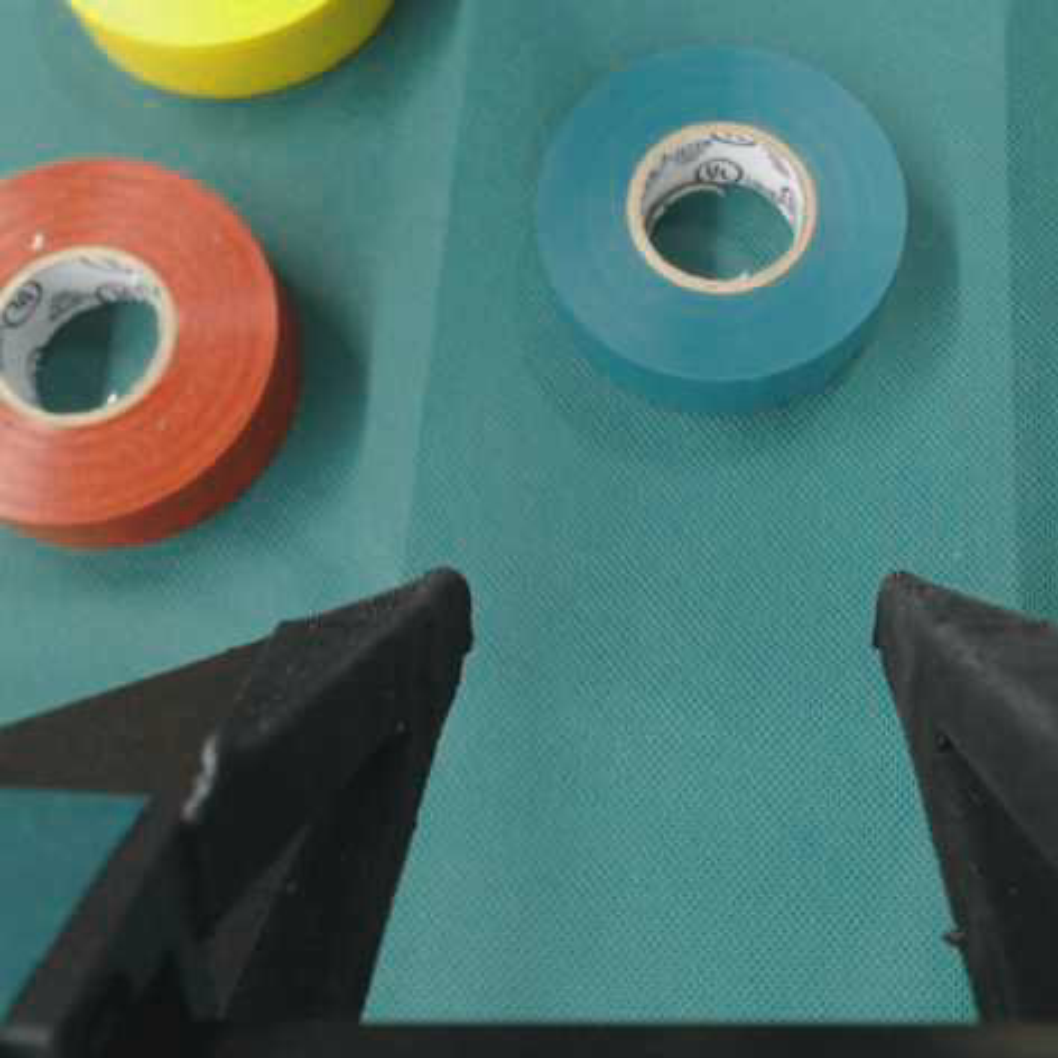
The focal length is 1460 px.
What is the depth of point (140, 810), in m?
0.085
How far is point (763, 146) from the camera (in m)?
0.287
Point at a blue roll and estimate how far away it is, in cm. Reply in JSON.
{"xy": [689, 122], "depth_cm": 28.7}
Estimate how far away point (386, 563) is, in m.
0.282
